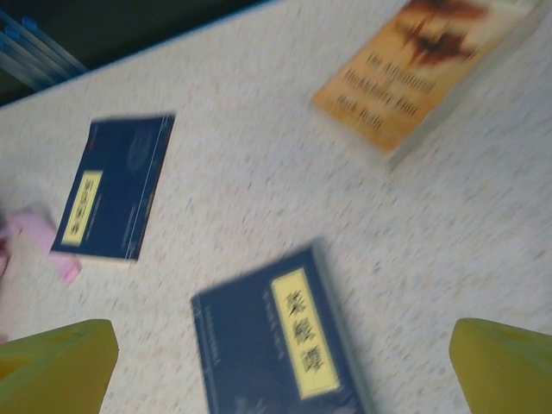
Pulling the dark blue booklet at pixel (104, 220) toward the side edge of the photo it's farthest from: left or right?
right
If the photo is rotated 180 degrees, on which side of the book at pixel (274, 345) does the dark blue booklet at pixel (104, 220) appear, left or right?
right
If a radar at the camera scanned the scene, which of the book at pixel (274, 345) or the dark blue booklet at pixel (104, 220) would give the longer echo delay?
the dark blue booklet
